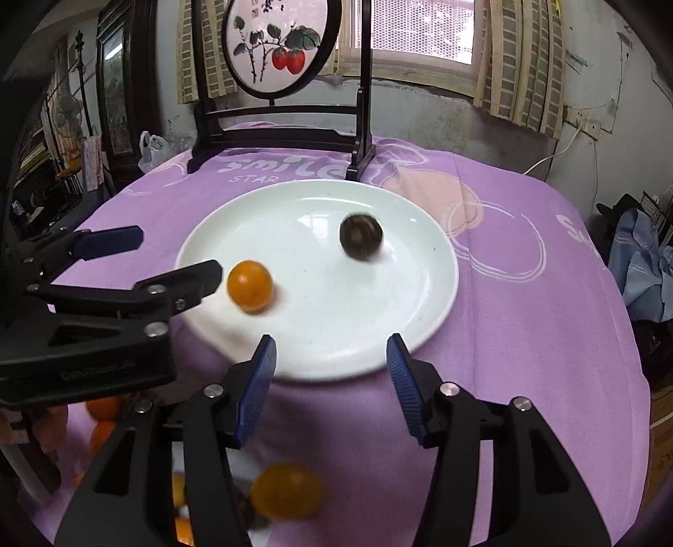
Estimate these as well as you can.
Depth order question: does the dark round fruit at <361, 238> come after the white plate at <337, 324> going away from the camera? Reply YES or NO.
YES
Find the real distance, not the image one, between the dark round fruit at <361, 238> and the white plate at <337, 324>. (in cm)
~8.1 centimeters
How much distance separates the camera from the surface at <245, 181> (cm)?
Close to 35.9 centimeters.
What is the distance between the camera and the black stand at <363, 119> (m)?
Maybe 0.347 meters.
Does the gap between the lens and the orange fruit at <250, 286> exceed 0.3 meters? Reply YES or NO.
NO
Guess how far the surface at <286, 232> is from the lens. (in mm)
Looks like 277 millimeters.
